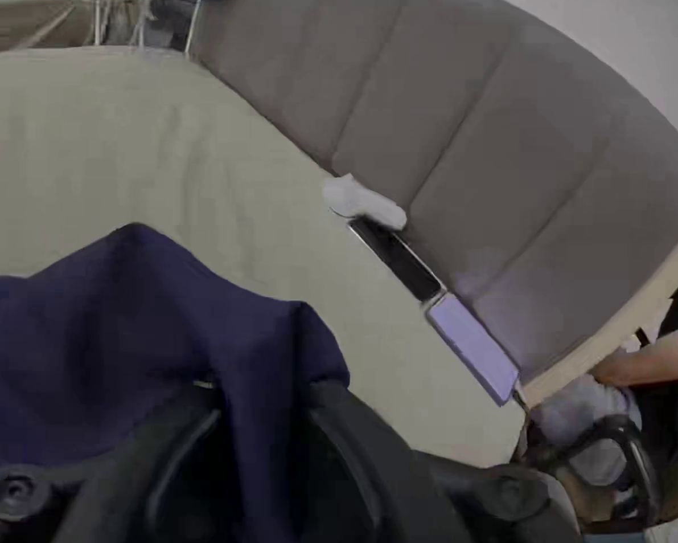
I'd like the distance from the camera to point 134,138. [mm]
324
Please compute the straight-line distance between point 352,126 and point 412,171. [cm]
12.4
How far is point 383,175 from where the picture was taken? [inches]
18.4
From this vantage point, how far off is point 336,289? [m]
0.330
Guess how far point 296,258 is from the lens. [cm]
33.0
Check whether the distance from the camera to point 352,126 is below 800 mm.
yes
